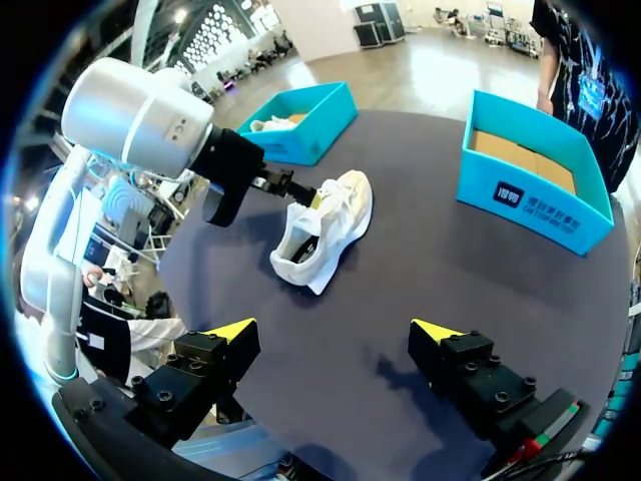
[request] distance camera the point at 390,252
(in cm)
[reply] roughly 40.3 cm
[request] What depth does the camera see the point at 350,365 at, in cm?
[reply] roughly 33.4 cm
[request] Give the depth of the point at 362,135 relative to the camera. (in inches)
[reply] roughly 23.3 in
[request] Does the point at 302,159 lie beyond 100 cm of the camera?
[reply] nope
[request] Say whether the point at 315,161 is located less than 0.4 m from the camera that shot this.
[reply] nope
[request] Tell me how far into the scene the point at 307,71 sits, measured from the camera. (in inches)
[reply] roughly 140.3 in
